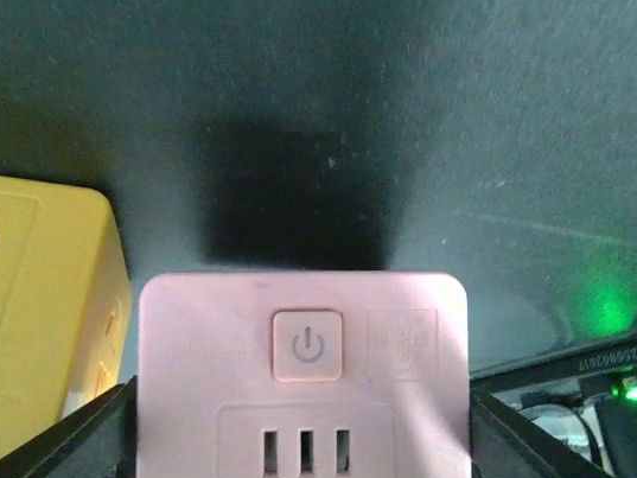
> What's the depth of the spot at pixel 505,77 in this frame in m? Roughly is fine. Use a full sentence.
The distance between the lens and the spot at pixel 505,77 is 0.08 metres.
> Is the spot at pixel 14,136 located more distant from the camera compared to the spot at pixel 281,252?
No.
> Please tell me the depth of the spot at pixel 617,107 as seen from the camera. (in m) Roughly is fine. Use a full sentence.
The z-distance from the camera to the spot at pixel 617,107 is 0.09 metres.
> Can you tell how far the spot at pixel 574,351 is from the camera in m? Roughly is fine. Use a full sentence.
The camera depth at the spot at pixel 574,351 is 0.21 metres.
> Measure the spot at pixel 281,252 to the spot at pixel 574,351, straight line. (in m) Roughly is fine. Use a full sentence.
distance from the spot at pixel 281,252 to the spot at pixel 574,351 is roughly 0.16 metres
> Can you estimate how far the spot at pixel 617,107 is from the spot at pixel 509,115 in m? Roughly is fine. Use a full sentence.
The actual distance between the spot at pixel 509,115 and the spot at pixel 617,107 is close to 0.02 metres.
